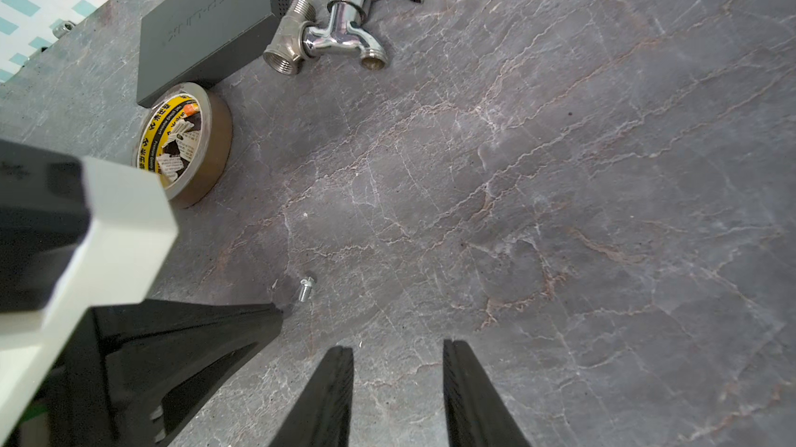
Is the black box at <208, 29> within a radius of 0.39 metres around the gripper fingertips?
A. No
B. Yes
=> B.
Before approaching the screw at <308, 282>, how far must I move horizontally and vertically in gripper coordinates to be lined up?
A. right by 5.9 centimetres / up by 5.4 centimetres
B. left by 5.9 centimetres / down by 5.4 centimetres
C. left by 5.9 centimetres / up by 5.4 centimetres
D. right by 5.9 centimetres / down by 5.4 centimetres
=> B.
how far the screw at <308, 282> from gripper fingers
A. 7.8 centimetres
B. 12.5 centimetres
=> B.
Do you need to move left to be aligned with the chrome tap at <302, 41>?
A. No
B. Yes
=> B.
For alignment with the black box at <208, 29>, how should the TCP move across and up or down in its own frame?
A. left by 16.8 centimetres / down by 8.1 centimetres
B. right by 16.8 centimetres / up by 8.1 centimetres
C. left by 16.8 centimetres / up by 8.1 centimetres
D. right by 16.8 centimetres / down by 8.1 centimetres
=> C.
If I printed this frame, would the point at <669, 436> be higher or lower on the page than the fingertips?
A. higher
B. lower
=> B.
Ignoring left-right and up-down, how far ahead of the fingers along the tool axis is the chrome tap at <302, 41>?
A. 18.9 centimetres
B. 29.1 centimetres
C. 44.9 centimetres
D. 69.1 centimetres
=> A.
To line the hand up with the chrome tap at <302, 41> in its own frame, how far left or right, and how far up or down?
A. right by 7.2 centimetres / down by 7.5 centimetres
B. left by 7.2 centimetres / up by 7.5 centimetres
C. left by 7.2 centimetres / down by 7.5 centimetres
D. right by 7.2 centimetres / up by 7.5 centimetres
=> B.
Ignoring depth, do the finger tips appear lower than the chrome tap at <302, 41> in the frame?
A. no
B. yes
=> B.
